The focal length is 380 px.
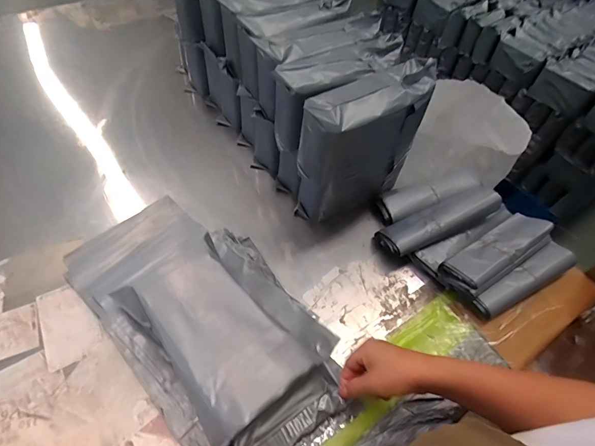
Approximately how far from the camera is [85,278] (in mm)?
582

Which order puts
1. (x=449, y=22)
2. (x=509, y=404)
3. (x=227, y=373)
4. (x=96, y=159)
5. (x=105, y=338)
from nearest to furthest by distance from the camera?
(x=509, y=404)
(x=227, y=373)
(x=105, y=338)
(x=96, y=159)
(x=449, y=22)

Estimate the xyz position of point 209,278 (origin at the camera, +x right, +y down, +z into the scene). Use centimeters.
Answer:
(-12.0, 7.7, 51.8)

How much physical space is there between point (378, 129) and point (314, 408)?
15.41 inches

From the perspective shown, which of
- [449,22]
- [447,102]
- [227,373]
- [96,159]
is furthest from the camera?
[449,22]

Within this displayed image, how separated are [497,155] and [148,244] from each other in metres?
0.711

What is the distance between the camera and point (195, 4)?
0.720 metres

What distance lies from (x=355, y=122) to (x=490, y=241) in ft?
0.971

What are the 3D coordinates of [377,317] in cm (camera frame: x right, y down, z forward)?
(12.6, 14.8, 59.3)

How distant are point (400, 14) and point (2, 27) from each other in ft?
4.085

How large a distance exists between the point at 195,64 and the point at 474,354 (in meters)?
0.778

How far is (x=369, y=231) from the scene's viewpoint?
2.245 ft

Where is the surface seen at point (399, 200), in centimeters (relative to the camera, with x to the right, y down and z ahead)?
(19.3, -4.3, 71.4)

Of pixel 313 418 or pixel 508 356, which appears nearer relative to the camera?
pixel 313 418

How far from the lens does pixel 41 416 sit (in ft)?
1.567

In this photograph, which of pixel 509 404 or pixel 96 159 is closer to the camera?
pixel 509 404

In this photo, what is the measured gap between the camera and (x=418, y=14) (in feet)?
4.354

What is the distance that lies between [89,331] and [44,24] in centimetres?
84.7

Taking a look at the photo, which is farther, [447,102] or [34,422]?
[447,102]

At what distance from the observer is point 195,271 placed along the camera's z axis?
524 mm

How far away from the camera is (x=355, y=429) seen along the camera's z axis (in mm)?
498

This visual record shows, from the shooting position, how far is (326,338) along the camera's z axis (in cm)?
52.2

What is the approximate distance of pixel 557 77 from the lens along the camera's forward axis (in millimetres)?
929
